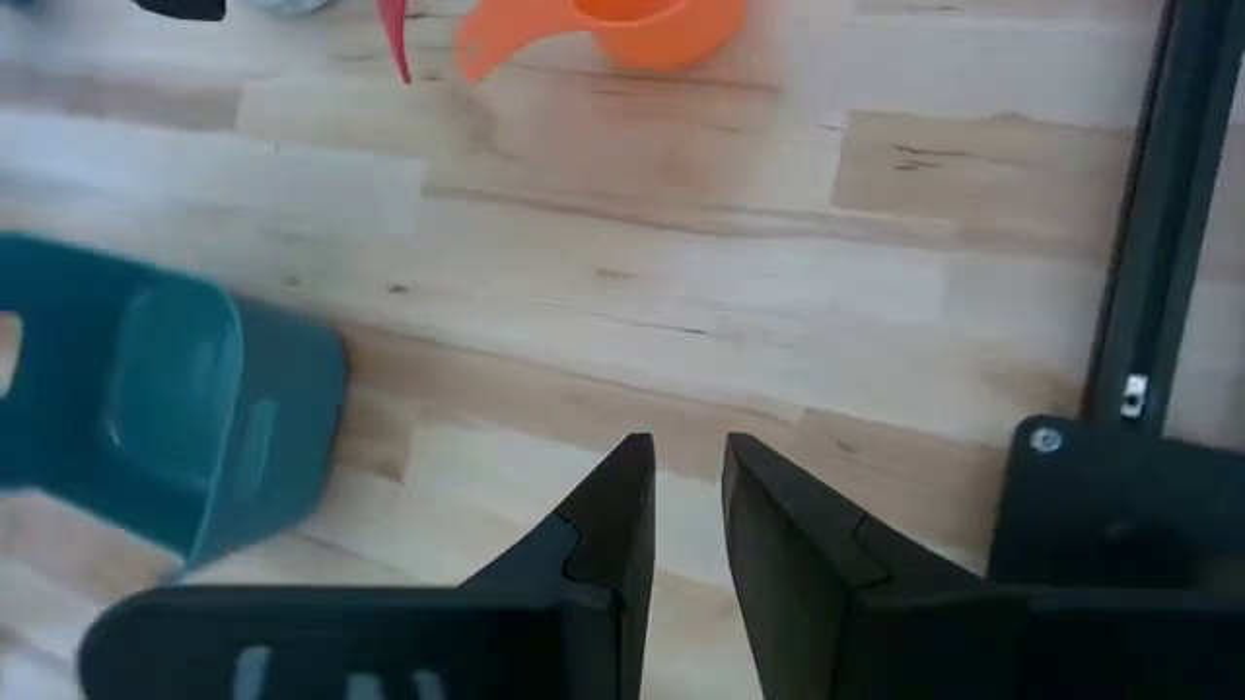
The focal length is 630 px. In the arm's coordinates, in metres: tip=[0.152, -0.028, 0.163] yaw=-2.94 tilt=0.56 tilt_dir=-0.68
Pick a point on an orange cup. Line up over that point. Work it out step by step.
Orange cup: at (654, 35)
Going straight down, the gripper lands at: (806, 421)
Error right in the picture ≈ -0.060 m
Error up in the picture ≈ 0.171 m
Picture right, in the arm's axes = (cos(yaw), sin(yaw)) = (cos(-2.94), sin(-2.94)) = (-0.980, -0.200)
Picture up, in the arm's axes = (-sin(yaw), cos(yaw)) = (0.200, -0.980)
Move = error right × picture right + error up × picture up = -0.060 × (-0.980, -0.200) + 0.171 × (0.200, -0.980) = (0.093, -0.156) m
Target = tip + move = (0.152, -0.028) + (0.093, -0.156) = (0.245, -0.184) m
Distance to move = √(0.093² + (-0.156)²) = 0.182 m
Lined up before moving (within 0.02 m)? 0.182 ≥ 0.02, so no
